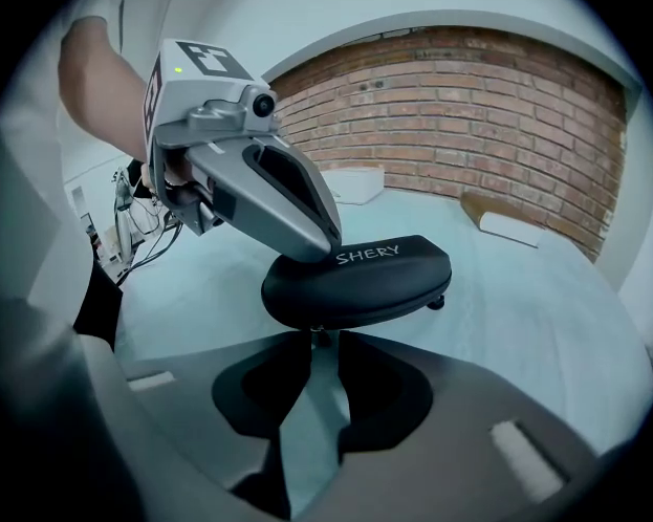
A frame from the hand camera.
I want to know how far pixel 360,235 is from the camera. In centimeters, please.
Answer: 26.4 centimetres
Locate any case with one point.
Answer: 361,279
